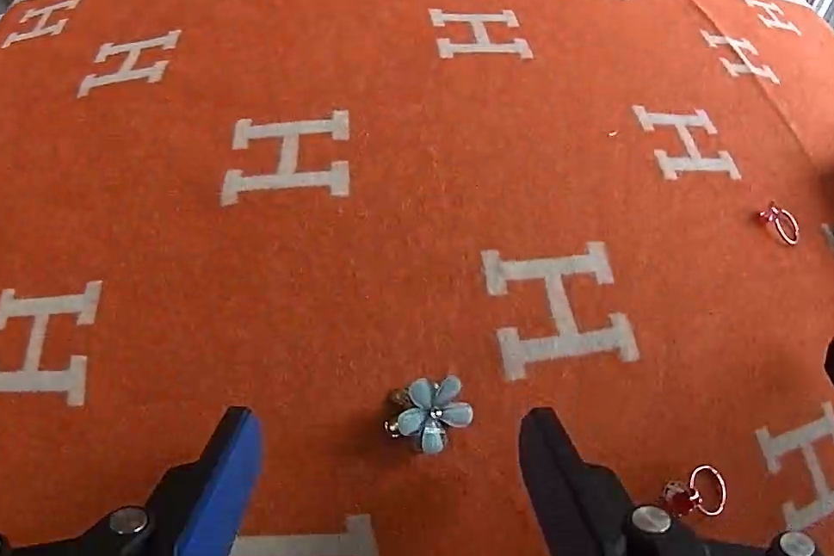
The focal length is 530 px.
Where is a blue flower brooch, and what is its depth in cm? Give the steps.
Position in the image: (430, 413)
Opposite edges: (401, 438), (460, 381)
Apparent size = √((460 − 401)² + (438 − 381)²) = 82 px
Real size ≈ 2.2 cm
Depth = focal length × real size / apparent size = 530 × 2.2 / 82 = 14.2 cm
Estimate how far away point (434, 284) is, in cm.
16.8
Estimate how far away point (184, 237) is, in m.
0.17
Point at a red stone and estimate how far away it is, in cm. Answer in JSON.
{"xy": [688, 498], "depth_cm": 12.4}
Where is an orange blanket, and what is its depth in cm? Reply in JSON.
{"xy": [321, 265], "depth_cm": 17.0}
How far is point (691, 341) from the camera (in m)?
0.16
